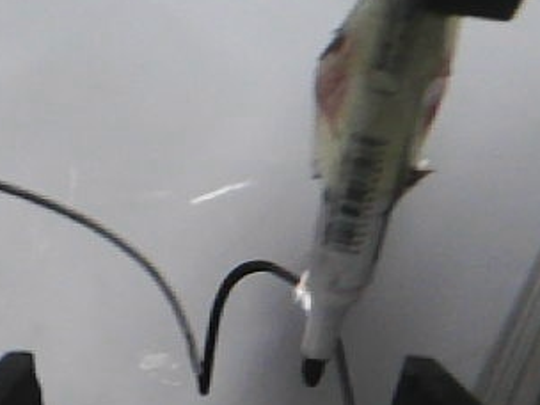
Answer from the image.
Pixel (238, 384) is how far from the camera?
Pixel (238, 384) sits 25.1 cm from the camera.
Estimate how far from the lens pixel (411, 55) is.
Pixel (411, 55) sits 15.9 cm from the camera.
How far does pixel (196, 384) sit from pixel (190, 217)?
Pixel (190, 217) and pixel (196, 384) sit about 5.2 cm from each other.
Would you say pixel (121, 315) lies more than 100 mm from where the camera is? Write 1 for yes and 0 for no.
1
